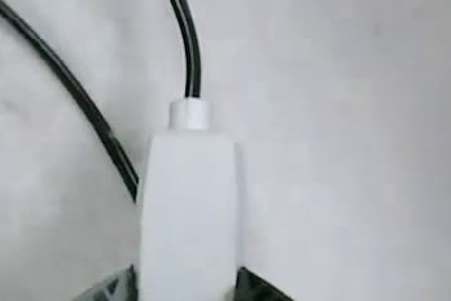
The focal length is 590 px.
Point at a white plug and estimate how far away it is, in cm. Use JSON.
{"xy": [185, 210], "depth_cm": 12.3}
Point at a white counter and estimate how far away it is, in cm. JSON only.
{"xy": [419, 132], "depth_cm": 16.3}
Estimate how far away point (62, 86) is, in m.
0.164
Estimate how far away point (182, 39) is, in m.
0.157
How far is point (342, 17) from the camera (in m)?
0.153
